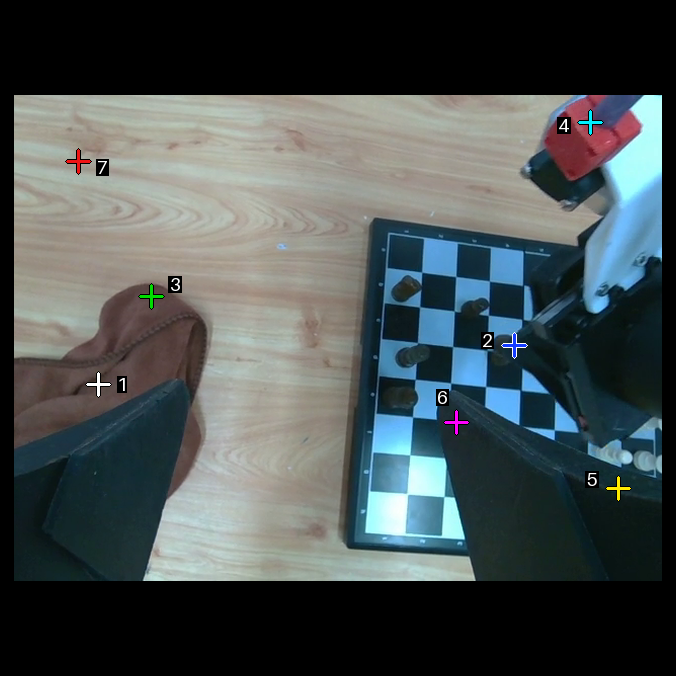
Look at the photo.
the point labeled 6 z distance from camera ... 13.1 cm
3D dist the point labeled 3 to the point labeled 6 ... 28.2 cm
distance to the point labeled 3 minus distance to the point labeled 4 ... 20.0 cm
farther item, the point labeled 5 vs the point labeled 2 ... the point labeled 2
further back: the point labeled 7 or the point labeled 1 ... the point labeled 7
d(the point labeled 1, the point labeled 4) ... 32.8 cm
